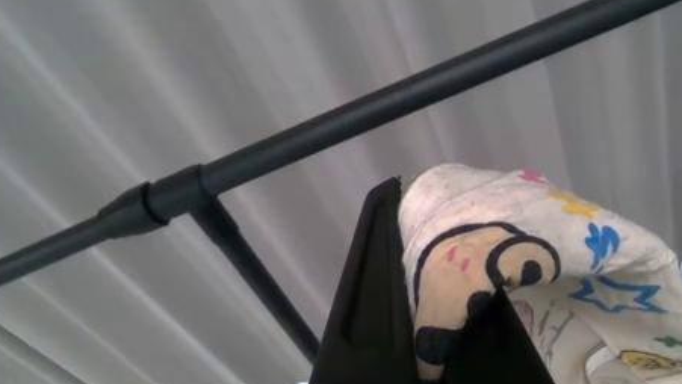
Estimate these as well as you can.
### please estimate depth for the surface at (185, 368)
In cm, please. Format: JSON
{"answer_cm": 139.1}

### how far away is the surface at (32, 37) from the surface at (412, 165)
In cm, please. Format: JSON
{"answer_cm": 73.0}

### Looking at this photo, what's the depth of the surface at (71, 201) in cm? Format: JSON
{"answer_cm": 105.3}

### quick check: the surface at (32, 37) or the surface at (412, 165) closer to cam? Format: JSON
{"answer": "surface at (32, 37)"}

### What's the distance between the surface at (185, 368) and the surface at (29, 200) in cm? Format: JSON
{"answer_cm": 63.1}

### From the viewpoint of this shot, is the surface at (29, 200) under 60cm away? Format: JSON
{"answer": false}

